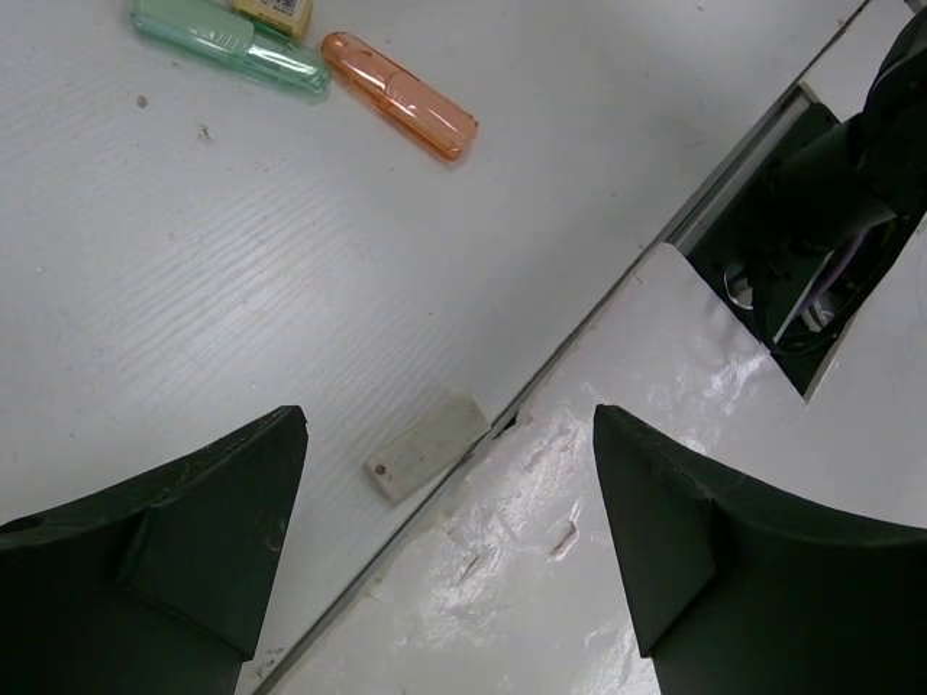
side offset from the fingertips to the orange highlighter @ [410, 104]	21 mm left
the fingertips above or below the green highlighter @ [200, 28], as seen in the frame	below
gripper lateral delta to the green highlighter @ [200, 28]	110 mm left
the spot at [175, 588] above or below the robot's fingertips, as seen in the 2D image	below
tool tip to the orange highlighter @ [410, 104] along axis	186 mm
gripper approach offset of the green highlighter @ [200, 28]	184 mm
